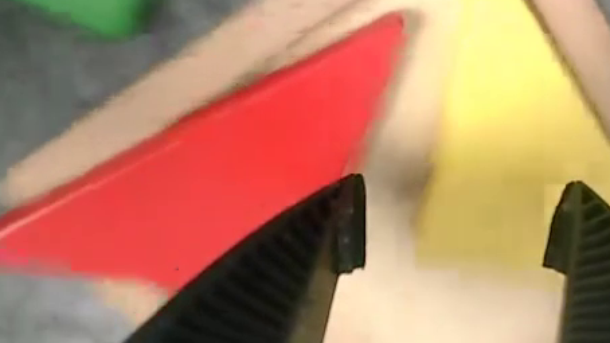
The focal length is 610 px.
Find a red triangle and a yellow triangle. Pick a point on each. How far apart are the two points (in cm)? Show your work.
Red triangle: pixel (156, 213), depth ≈ 13.5 cm
Yellow triangle: pixel (520, 135), depth ≈ 13.6 cm
Offset in the image plane ≈ 8.2 cm
Depth offset = 13.6 - 13.5 = 0.1 cm
Total distance = √(offset in the image plane² + depth offset²) = √(8.2² + 0.1²) = 8.2 cm
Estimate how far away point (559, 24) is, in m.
0.130
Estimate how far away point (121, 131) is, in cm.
13.2
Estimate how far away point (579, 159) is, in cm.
13.9
